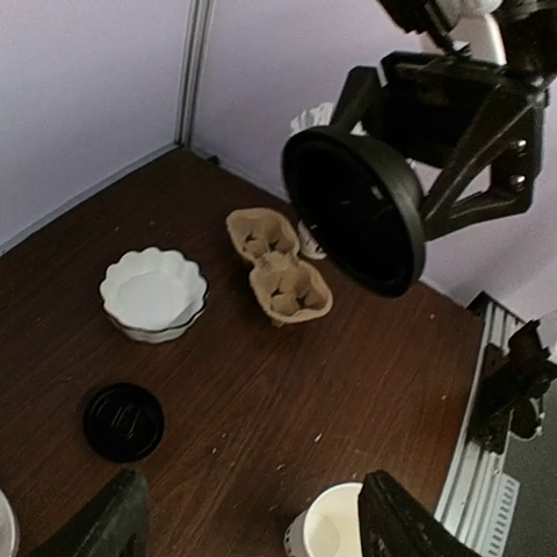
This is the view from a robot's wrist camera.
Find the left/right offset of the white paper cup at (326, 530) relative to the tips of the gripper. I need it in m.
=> Lining my fingers up with the white paper cup at (326, 530) takes a sideways move of 0.080 metres right.
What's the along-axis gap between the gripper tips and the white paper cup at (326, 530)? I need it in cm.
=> To be level with the white paper cup at (326, 530), the gripper must still advance 16.1 centimetres.
